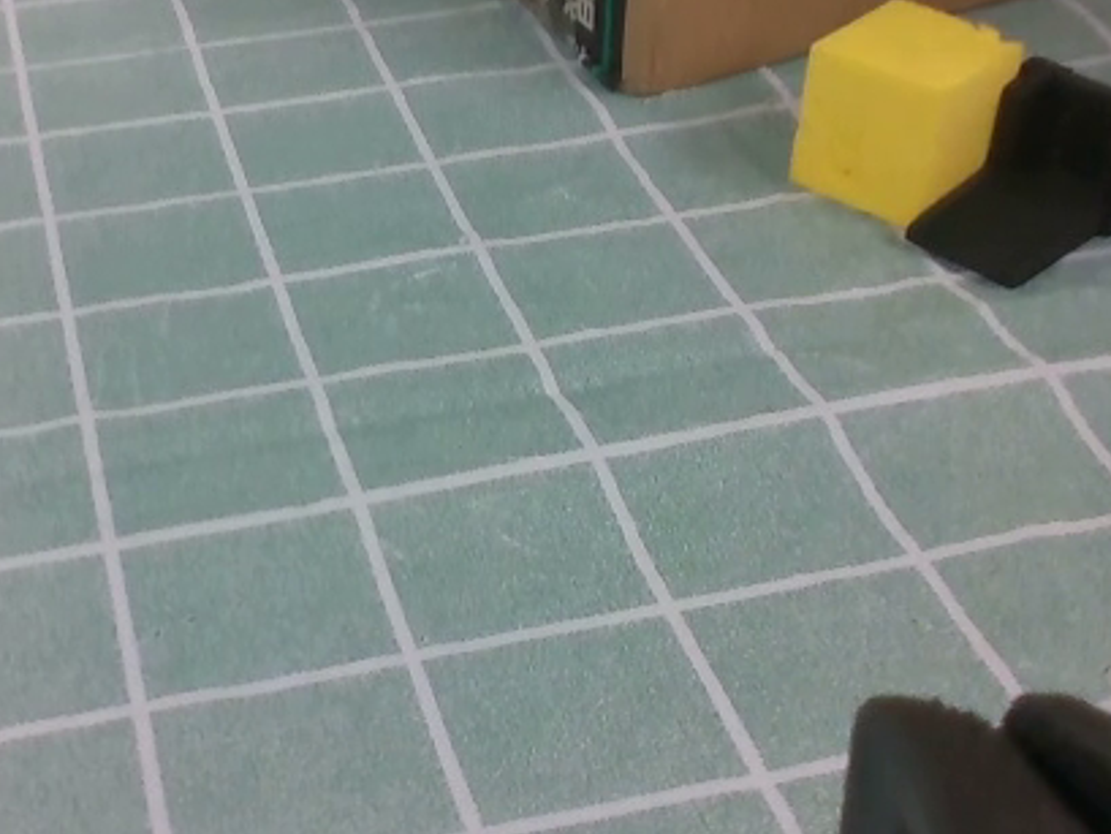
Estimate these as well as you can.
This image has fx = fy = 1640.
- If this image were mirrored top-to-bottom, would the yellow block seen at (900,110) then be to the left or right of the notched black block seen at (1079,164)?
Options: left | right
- left
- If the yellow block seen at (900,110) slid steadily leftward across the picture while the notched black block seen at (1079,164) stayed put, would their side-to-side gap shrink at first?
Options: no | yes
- no
